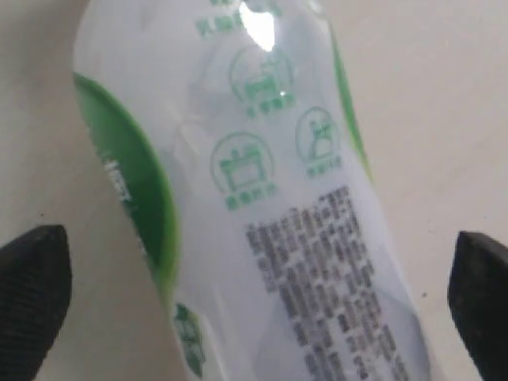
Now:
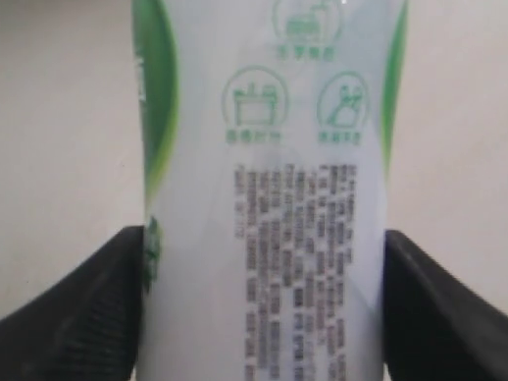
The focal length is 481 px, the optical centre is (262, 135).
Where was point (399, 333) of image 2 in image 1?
on the gripper
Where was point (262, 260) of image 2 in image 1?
moved
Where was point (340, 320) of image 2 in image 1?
moved
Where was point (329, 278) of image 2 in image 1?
moved
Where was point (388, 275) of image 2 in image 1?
on the gripper
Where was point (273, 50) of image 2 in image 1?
moved
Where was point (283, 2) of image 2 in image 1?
moved
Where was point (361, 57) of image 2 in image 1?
moved
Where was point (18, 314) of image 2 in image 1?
on the gripper
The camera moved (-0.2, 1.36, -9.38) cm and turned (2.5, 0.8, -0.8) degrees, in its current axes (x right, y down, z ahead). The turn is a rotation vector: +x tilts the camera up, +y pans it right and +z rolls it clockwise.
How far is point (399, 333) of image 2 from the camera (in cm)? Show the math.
Same point in image 1: it moves with the camera, so can't triangulate
Estimated depth ≈ 10.0 cm
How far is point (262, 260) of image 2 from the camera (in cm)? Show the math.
Same point in image 1: it moved, so can't triangulate
Estimated depth ≈ 8.7 cm
